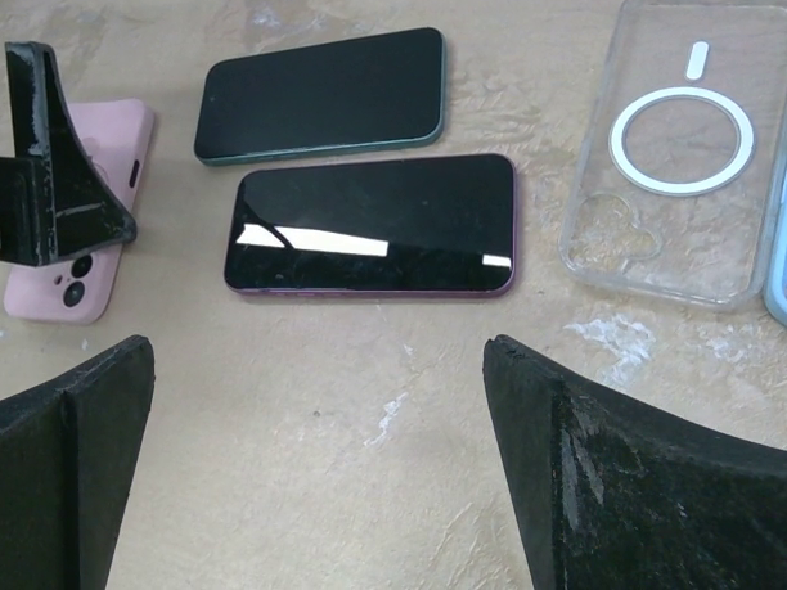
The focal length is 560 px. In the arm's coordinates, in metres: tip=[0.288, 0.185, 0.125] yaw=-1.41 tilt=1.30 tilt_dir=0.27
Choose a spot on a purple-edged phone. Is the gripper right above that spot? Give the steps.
Purple-edged phone: pixel (376, 229)
Spot straight below the gripper: (413, 414)
Gap right in the image ≈ -0.011 m
Gap up in the image ≈ 0.089 m
Image right, in the arm's axes = (cos(yaw), sin(yaw)) = (cos(-1.41), sin(-1.41)) = (0.160, -0.987)
Image up, in the arm's axes = (-sin(yaw), cos(yaw)) = (0.987, 0.160)
Move = gap right × image right + gap up × image up = -0.011 × (0.160, -0.987) + 0.089 × (0.987, 0.160) = (0.086, 0.025) m
New position = tip + move = (0.288, 0.185) + (0.086, 0.025) = (0.374, 0.210) m
Length of the move = √(0.086² + 0.025²) = 0.090 m
Lined up (within 0.02 m)? 0.090 ≥ 0.02, so no
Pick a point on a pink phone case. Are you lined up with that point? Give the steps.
Pink phone case: pixel (115, 124)
Spot straight below the gripper: (413, 414)
Gap right in the image ≈ -0.180 m
Gap up in the image ≈ 0.194 m
Image right, in the arm's axes = (cos(yaw), sin(yaw)) = (cos(-1.41), sin(-1.41)) = (0.160, -0.987)
Image up, in the arm's axes = (-sin(yaw), cos(yaw)) = (0.987, 0.160)
Move = gap right × image right + gap up × image up = -0.180 × (0.160, -0.987) + 0.194 × (0.987, 0.160) = (0.163, 0.209) m
New position = tip + move = (0.288, 0.185) + (0.163, 0.209) = (0.451, 0.394) m
Length of the move = √(0.163² + 0.209²) = 0.265 m
Lined up (within 0.02 m)? 0.265 ≥ 0.02, so no
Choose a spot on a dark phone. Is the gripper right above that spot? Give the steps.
Dark phone: pixel (342, 95)
Spot straight below the gripper: (413, 414)
Gap right in the image ≈ -0.026 m
Gap up in the image ≈ 0.172 m
Image right, in the arm's axes = (cos(yaw), sin(yaw)) = (cos(-1.41), sin(-1.41)) = (0.160, -0.987)
Image up, in the arm's axes = (-sin(yaw), cos(yaw)) = (0.987, 0.160)
Move = gap right × image right + gap up × image up = -0.026 × (0.160, -0.987) + 0.172 × (0.987, 0.160) = (0.166, 0.053) m
New position = tip + move = (0.288, 0.185) + (0.166, 0.053) = (0.454, 0.238) m
Length of the move = √(0.166² + 0.053²) = 0.174 m
Lined up (within 0.02 m)? 0.174 ≥ 0.02, so no
